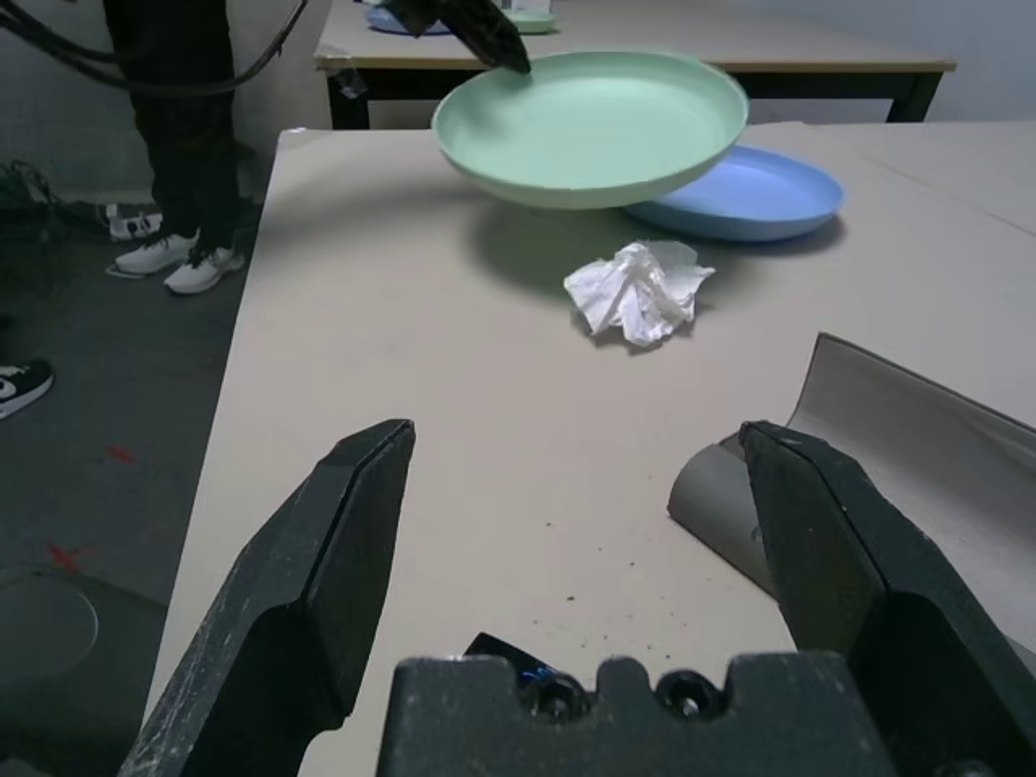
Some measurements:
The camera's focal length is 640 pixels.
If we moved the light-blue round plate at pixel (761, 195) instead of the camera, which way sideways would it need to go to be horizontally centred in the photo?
left
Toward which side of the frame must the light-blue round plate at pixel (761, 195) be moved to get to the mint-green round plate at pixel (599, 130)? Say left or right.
left
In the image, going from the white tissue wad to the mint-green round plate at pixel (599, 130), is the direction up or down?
up
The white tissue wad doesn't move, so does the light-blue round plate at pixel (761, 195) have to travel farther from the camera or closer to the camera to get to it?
closer
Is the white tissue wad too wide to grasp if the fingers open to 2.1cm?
yes
